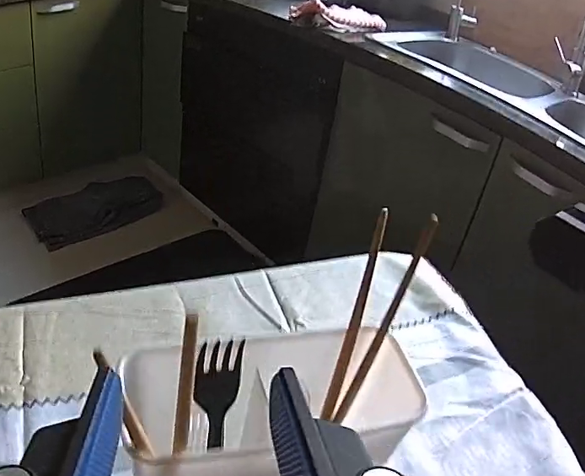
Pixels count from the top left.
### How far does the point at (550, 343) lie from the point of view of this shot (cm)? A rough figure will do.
93

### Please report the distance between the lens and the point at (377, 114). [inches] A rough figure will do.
43

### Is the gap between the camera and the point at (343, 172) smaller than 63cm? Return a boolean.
false

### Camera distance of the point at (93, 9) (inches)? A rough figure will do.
59

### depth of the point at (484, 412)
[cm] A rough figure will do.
44

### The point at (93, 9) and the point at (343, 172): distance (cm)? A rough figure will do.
99

